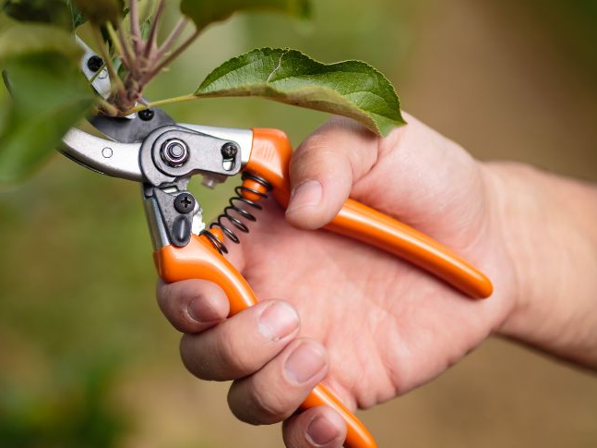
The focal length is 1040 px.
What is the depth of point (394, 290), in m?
0.499
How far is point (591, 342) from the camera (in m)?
0.537
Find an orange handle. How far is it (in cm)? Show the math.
Location: (369, 222)
Edges: (252, 151), (488, 295)
Span in the image = √((488 − 252)² + (295 − 151)²) = 276 px
Physical span ≈ 11.5 cm
Depth = focal length × physical span / span in the image = 1040 × 11.5 / 276 = 43.3 cm
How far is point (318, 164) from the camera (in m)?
0.406
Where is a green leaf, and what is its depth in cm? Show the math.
Location: (308, 85)
Edges: (210, 72), (397, 101)
Span in the image = √((397 − 210)² + (101 − 72)²) = 189 px
Physical span ≈ 6.4 cm
Depth = focal length × physical span / span in the image = 1040 × 6.4 / 189 = 35.2 cm
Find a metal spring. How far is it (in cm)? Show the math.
Location: (238, 213)
Edges: (214, 248), (263, 178)
Span in the image = √((263 − 214)² + (248 − 178)²) = 85 px
Physical span ≈ 3.4 cm
Depth = focal length × physical span / span in the image = 1040 × 3.4 / 85 = 41.6 cm
